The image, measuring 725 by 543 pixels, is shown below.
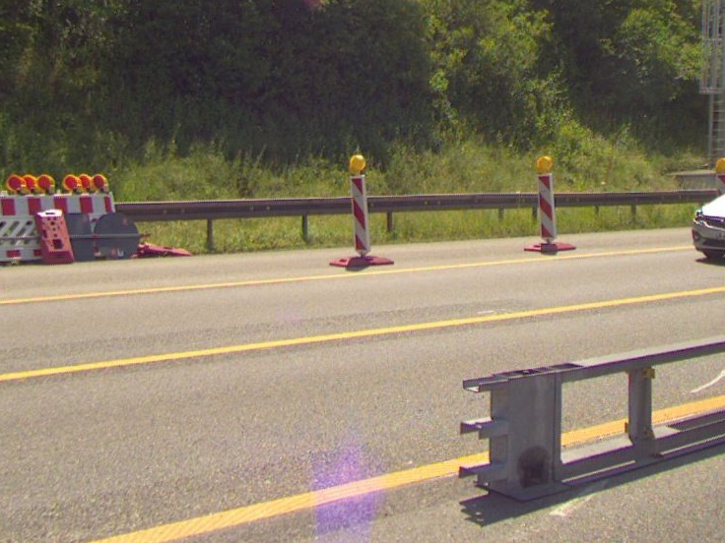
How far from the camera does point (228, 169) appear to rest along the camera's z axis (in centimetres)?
2021

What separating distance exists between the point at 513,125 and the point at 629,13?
8984mm

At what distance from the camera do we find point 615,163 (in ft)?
85.7

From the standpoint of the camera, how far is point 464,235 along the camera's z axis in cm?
1886

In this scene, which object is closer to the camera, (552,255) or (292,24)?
(552,255)

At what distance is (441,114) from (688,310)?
17769 mm

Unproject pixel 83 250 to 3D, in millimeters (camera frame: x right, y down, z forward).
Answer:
(-4116, -295, 14242)

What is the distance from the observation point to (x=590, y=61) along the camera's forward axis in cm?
3309

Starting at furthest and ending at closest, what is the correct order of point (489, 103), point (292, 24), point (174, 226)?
point (489, 103) → point (292, 24) → point (174, 226)

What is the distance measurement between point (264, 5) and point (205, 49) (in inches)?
70.3

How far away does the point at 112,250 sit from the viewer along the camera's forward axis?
14.5 m

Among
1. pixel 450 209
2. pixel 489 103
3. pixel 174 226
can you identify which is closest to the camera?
pixel 174 226

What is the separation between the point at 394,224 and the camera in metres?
18.7

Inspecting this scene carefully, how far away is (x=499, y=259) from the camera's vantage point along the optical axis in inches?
577

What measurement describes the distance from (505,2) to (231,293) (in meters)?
22.2

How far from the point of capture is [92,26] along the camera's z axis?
71.5ft

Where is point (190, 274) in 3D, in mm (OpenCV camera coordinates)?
(-2169, 42, 12311)

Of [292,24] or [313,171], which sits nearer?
[313,171]

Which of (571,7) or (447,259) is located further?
(571,7)

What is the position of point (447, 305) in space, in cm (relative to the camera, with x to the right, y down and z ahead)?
(85, 32, 1018)

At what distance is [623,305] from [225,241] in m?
7.86

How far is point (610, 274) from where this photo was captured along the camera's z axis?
12.7 meters

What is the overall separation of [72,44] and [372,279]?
13.3m
